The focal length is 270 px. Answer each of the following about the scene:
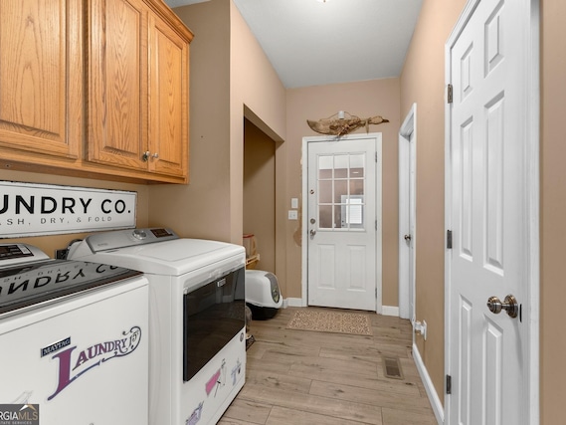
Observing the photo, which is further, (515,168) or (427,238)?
(427,238)

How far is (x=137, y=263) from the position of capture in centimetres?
130

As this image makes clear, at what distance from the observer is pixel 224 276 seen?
62.1 inches

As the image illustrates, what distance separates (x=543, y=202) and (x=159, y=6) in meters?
2.11

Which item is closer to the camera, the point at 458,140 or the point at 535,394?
the point at 535,394

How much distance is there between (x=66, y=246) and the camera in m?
1.54

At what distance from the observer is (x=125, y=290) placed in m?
1.09

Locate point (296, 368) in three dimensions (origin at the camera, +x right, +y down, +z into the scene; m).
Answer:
(0.12, 1.22, 2.08)

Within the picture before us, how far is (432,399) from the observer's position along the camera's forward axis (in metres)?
1.63

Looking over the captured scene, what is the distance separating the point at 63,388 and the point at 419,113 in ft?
8.17

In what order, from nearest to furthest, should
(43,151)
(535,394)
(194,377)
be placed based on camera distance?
(535,394)
(43,151)
(194,377)

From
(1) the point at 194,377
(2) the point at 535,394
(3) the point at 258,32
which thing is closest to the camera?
(2) the point at 535,394

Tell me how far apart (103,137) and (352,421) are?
206 cm

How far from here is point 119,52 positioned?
4.72ft

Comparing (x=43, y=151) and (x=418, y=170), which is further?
(x=418, y=170)

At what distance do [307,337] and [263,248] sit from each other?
129 centimetres

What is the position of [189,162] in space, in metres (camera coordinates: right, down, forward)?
(-0.67, -0.36, 1.98)

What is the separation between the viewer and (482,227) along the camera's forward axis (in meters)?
1.03

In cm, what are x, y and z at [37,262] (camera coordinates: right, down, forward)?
(-109, 22, 124)

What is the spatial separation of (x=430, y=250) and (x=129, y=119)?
199cm

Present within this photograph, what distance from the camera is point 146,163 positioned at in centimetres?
162

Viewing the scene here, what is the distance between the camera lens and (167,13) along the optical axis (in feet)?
5.60

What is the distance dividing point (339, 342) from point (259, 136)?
2.61m
